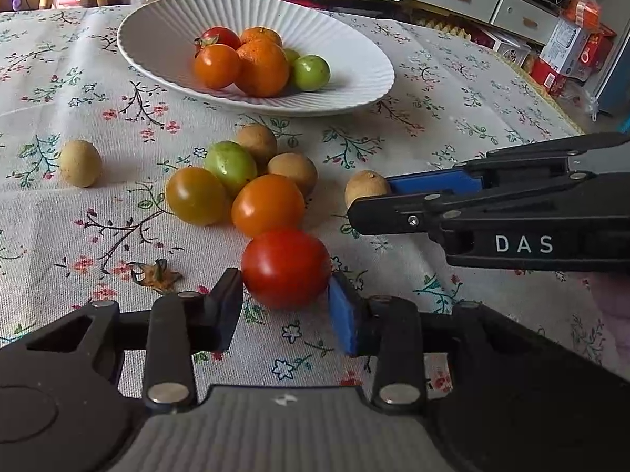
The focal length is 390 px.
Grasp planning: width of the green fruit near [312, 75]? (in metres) 0.026 meters
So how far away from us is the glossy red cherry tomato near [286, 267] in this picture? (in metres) 0.139 meters
